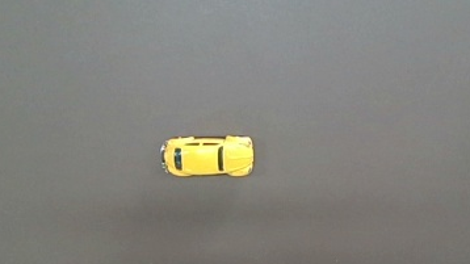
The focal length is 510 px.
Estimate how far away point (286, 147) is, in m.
0.621
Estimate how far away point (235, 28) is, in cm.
59.3
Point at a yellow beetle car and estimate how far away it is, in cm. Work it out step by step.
Position in the image: (187, 155)
Edge pixels: (160, 156), (252, 156)
Span in the image = 252 − 160 = 92 px
Physical span ≈ 10.9 cm
Distance = focal length × physical span ÷ span in the image = 510 × 10.9 ÷ 92 = 60.4 cm
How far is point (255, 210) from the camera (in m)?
0.638
